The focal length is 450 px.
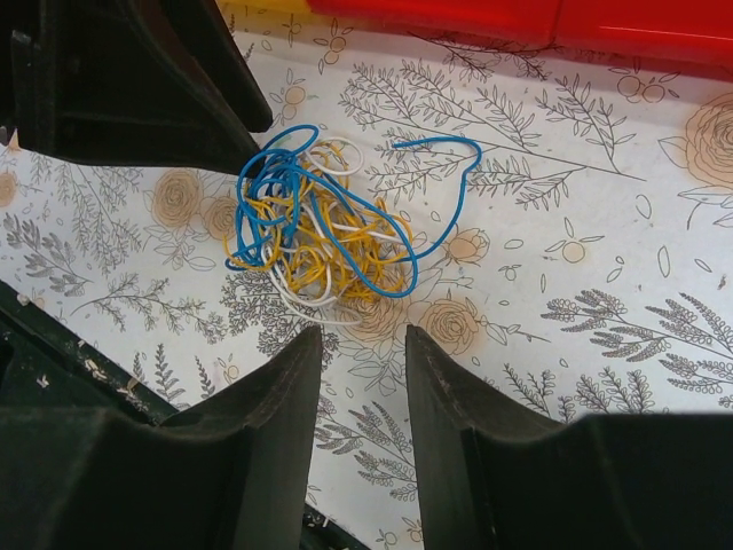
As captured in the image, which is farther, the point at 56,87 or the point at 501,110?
the point at 501,110

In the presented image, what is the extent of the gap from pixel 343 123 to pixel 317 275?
0.091 metres

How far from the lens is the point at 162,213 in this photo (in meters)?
0.285

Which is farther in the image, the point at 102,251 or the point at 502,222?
the point at 102,251

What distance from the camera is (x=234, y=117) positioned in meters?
0.174

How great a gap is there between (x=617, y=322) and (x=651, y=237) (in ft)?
0.125

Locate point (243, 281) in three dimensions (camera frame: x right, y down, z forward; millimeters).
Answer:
(-71, 1, 258)

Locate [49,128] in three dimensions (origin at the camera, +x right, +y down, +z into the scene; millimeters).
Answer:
(-105, -50, 148)

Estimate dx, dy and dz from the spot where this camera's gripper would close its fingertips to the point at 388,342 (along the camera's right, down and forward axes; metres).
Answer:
(0.012, 0.012, 0.075)

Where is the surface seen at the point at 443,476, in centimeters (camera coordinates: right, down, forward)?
(1.3, 3.3, 7.6)

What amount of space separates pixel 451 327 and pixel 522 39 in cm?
12.9

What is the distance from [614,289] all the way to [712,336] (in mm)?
39

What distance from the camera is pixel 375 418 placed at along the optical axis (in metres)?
0.222

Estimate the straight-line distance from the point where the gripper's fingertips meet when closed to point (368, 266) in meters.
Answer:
0.073

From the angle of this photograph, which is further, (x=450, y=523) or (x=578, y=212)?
(x=578, y=212)

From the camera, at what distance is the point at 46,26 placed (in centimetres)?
12.0

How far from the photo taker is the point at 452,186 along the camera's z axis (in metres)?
0.220

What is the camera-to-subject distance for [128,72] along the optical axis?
14.9 centimetres

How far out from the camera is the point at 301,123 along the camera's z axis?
10.01 inches

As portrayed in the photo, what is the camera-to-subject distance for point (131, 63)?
0.146m

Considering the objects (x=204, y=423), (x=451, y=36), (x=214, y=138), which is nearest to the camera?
(x=204, y=423)

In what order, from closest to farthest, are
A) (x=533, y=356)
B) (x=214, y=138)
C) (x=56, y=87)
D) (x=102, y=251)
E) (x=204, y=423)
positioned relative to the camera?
(x=204, y=423)
(x=56, y=87)
(x=214, y=138)
(x=533, y=356)
(x=102, y=251)

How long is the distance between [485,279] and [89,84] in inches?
6.82

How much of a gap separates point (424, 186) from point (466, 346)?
0.081 m

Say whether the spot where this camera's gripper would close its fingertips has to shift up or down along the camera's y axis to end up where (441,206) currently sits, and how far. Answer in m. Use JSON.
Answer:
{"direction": "up", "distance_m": 0.055}

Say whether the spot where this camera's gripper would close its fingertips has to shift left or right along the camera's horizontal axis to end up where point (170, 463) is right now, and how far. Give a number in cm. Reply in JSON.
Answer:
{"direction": "left", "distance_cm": 1.8}

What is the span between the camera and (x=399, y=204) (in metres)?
0.228
